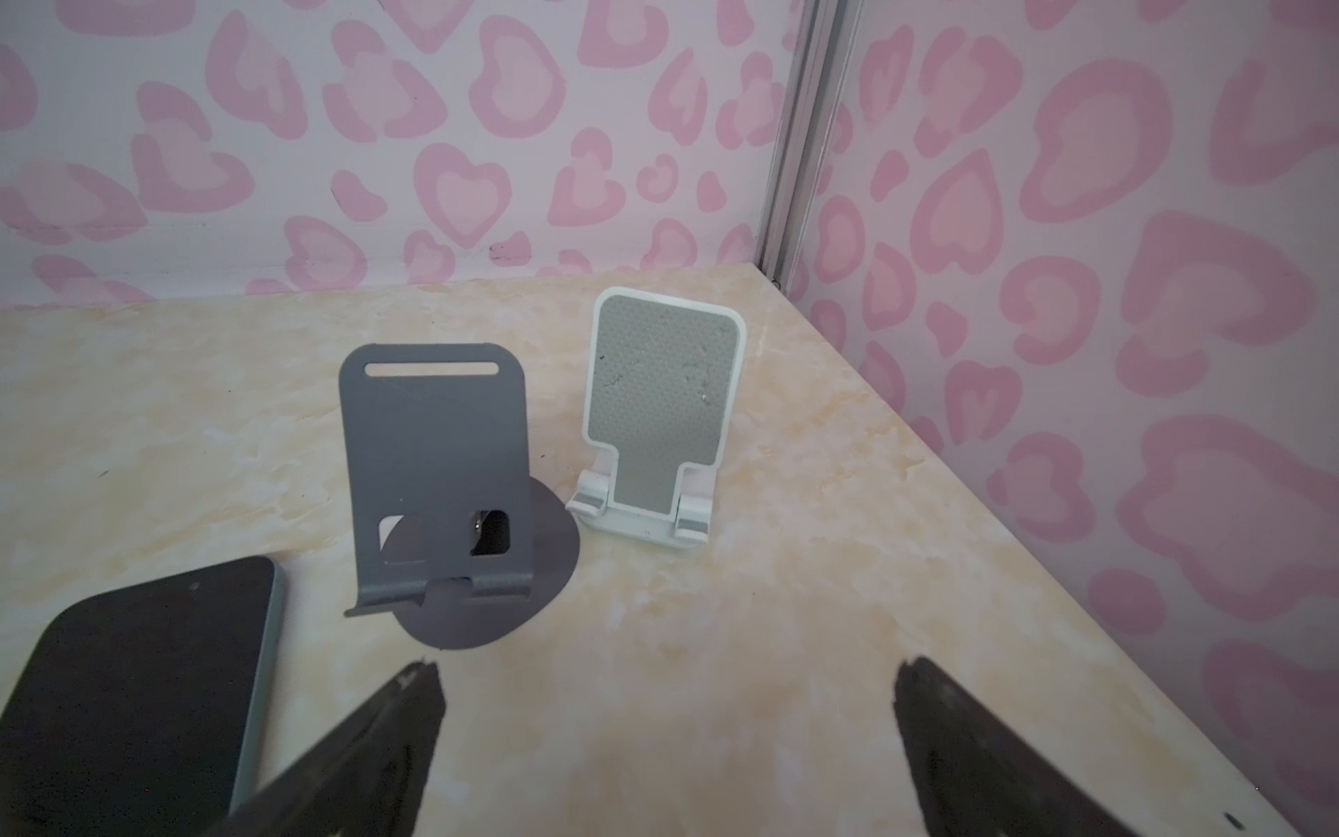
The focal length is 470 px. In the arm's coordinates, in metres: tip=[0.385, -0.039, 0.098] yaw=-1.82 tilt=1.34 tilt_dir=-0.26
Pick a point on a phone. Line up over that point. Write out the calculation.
Phone: pixel (132, 716)
Where the gripper would land: (643, 815)
Error right in the picture ≈ -0.168 m
Error up in the picture ≈ 0.021 m
Picture right, in the arm's axes = (cos(yaw), sin(yaw)) = (cos(-1.82), sin(-1.82)) = (-0.247, -0.969)
Picture up, in the arm's axes = (-sin(yaw), cos(yaw)) = (0.969, -0.247)
Move = error right · picture right + error up · picture up = -0.168 · (-0.247, -0.969) + 0.021 · (0.969, -0.247) = (0.062, 0.158) m
New position = tip + move = (0.385, -0.039) + (0.062, 0.158) = (0.447, 0.119) m
Length of the move = √(0.062² + 0.158²) = 0.170 m
Lined up already (within 0.02 m)? 0.170 ≥ 0.02, so no
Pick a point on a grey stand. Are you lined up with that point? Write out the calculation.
Grey stand: pixel (467, 542)
Where the gripper would land: (643, 815)
Error right in the picture ≈ -0.066 m
Error up in the picture ≈ 0.063 m
Picture right, in the arm's axes = (cos(yaw), sin(yaw)) = (cos(-1.82), sin(-1.82)) = (-0.247, -0.969)
Picture up, in the arm's axes = (-sin(yaw), cos(yaw)) = (0.969, -0.247)
Move = error right · picture right + error up · picture up = -0.066 · (-0.247, -0.969) + 0.063 · (0.969, -0.247) = (0.077, 0.048) m
New position = tip + move = (0.385, -0.039) + (0.077, 0.048) = (0.462, 0.009) m
Length of the move = √(0.077² + 0.048²) = 0.091 m
Lined up (within 0.02 m)? 0.091 ≥ 0.02, so no
